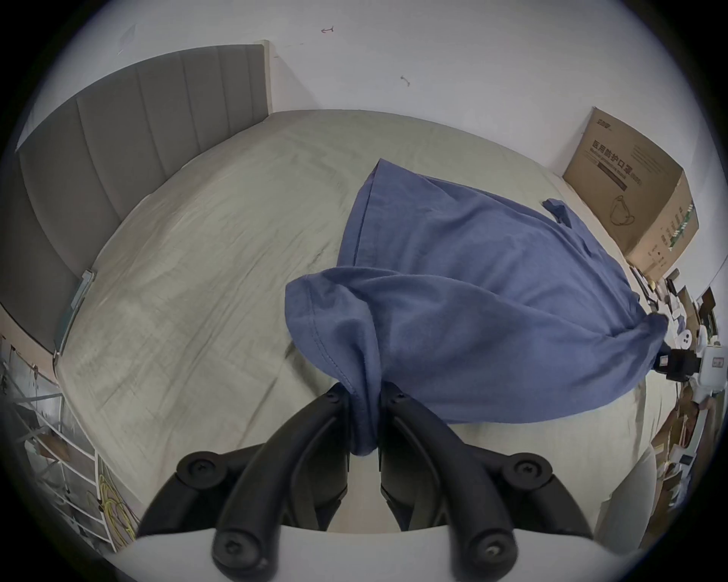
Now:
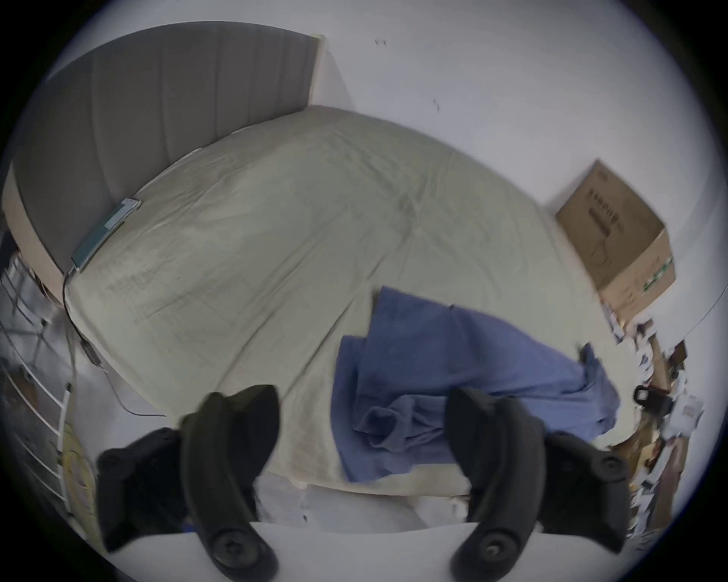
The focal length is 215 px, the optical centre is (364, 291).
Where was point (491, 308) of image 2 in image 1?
hidden
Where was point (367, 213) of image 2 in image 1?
[307, 232]
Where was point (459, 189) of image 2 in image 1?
[445, 166]
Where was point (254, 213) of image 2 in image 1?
[175, 268]
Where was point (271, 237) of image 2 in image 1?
[186, 300]
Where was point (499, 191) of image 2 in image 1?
[495, 161]
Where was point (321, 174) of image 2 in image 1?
[257, 193]
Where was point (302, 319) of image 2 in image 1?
[214, 414]
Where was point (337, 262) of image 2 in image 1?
[256, 323]
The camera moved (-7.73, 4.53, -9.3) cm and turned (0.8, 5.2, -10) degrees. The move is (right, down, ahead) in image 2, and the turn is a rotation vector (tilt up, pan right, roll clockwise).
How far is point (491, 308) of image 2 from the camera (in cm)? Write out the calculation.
Same point in image 1: hidden, so can't triangulate
Depth ≈ 28.2 cm
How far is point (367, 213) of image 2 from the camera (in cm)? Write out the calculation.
Same point in image 1: (307, 232)
Lens distortion: small
Without the rotation = (307, 232) rotated by (-0.8, -5.2, 10) degrees = (297, 223)
Disparity in x = 297 - 367 = -70 px
Pixels from centre = 297 - 364 = -67 px
Depth = (focal length · move right - pixels from centre · move ahead) / disparity = (215 · (-7.73) - (-67) · (-9.3)) / (-70) = (-1661.95 - 623.1) / (-70) = -2285.05 / (-70) = 32.6 cm
